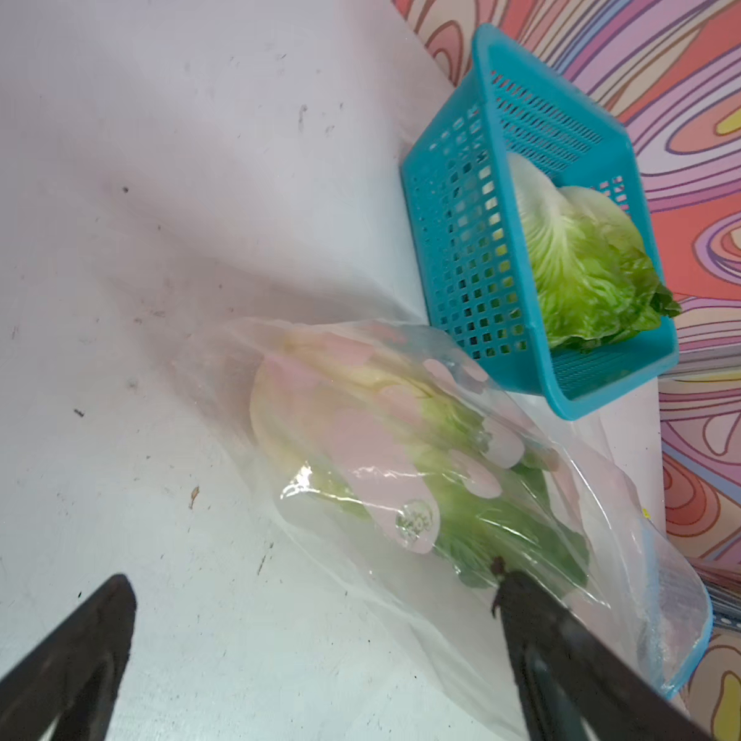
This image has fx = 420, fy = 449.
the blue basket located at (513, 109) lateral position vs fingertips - 17.5 centimetres right
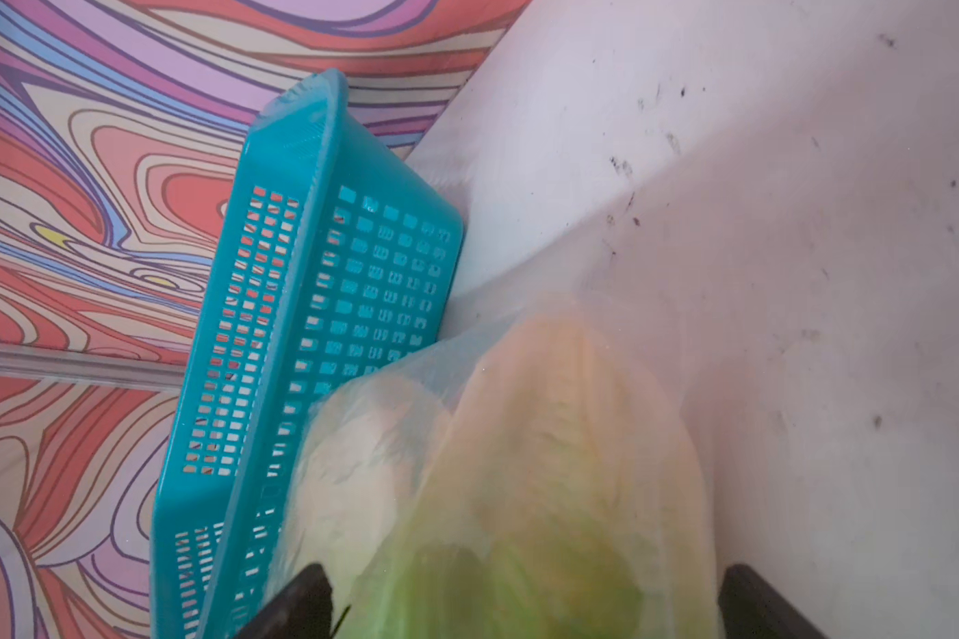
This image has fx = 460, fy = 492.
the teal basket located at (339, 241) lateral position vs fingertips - 9.8 centimetres left
